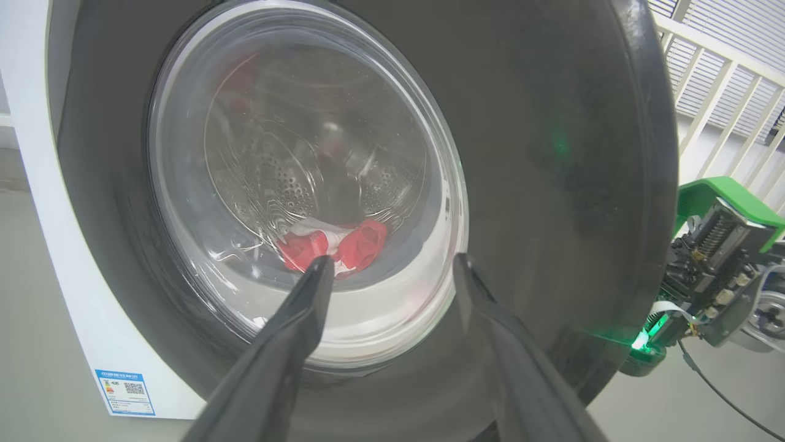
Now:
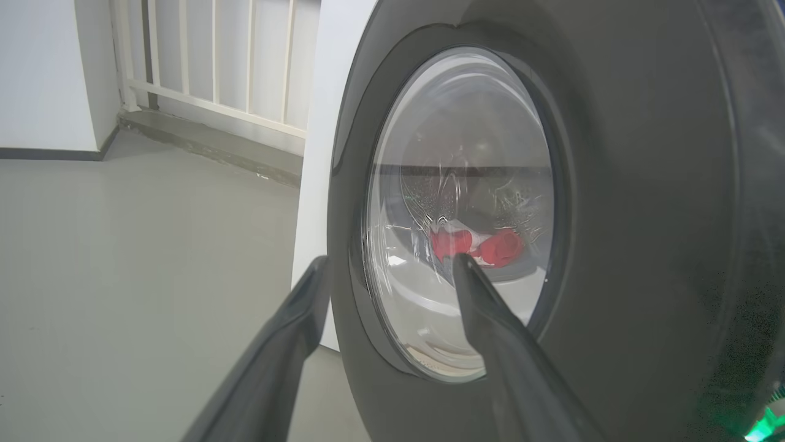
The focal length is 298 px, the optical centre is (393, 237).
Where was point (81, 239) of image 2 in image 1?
out of view
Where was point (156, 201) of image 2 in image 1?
out of view
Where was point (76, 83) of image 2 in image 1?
out of view
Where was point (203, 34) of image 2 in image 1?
out of view
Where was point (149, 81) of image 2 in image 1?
out of view
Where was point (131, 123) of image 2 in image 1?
out of view
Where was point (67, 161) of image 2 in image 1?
out of view
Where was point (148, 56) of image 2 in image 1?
out of view
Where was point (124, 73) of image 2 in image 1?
out of view
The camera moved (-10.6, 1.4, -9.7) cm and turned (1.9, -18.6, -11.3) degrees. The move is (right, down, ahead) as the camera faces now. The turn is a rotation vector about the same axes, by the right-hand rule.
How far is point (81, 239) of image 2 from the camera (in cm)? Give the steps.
Same point in image 1: out of view, so can't triangulate
Depth by eye ≈ 83.2 cm
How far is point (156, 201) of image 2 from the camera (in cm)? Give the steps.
Same point in image 1: out of view, so can't triangulate
Depth by eye ≈ 110.8 cm
